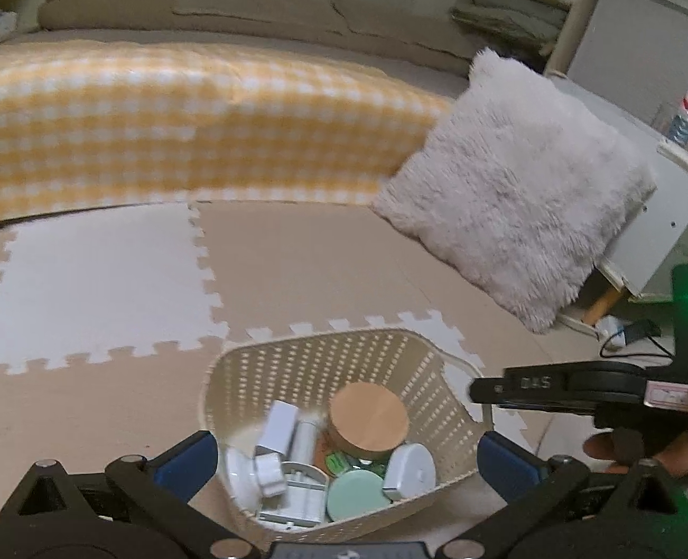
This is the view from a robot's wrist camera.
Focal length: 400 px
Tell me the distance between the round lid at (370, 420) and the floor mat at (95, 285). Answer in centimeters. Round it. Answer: about 35 cm
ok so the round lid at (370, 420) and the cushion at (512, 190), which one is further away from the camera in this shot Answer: the cushion
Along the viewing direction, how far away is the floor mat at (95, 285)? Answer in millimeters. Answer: about 399 mm
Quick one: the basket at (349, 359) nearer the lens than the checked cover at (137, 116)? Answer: yep
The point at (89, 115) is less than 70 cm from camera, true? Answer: yep
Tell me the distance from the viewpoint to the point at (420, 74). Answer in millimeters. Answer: about 1635 mm
